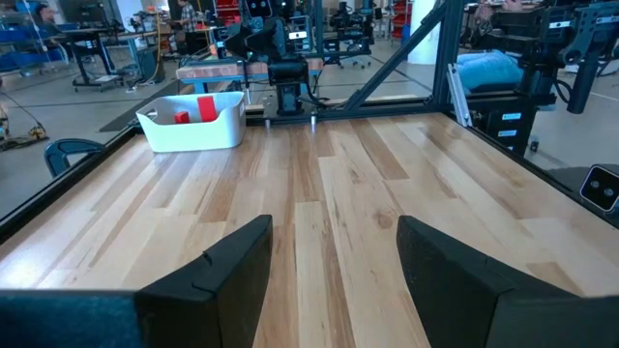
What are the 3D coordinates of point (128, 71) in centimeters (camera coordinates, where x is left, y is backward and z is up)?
(307.3, -520.2, 177.3)

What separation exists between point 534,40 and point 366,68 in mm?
3943

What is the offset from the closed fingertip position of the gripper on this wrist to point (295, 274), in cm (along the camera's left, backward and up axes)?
(2.6, -20.8, -7.9)

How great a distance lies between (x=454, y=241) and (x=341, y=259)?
0.26m

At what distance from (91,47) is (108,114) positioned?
194.2cm

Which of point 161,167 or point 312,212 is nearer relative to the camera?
point 312,212

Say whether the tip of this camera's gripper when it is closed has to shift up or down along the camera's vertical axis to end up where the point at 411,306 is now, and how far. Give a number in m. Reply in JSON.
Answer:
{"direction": "down", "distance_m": 0.096}

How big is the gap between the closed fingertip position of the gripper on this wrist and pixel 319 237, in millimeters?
262

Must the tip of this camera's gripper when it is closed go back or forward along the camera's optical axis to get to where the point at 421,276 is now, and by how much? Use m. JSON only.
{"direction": "back", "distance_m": 0.020}

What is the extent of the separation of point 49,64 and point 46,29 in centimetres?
99.0

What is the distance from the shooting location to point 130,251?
1.181 ft

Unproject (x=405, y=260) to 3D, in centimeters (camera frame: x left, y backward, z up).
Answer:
(-3.0, -9.9, -2.7)

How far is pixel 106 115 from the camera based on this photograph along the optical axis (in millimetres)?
3754

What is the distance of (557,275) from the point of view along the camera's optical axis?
29.5 centimetres

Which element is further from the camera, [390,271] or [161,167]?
[161,167]

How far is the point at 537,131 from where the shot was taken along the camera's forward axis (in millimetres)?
2869

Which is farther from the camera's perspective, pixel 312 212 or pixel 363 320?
pixel 312 212

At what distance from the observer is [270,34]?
0.52 meters

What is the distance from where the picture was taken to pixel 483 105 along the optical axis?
751 mm

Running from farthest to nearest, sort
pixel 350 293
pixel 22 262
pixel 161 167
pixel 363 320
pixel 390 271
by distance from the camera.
pixel 161 167 → pixel 22 262 → pixel 390 271 → pixel 350 293 → pixel 363 320

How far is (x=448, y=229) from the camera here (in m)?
0.36

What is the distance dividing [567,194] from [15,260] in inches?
26.97

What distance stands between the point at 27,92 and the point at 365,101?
640.2 centimetres

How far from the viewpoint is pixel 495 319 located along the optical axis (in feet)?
0.20

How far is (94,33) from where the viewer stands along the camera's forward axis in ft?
15.11

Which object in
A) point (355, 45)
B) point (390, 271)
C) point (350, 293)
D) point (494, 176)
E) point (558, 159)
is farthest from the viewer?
point (558, 159)

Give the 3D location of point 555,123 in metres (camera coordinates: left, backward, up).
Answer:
(-2.378, -3.019, 0.523)
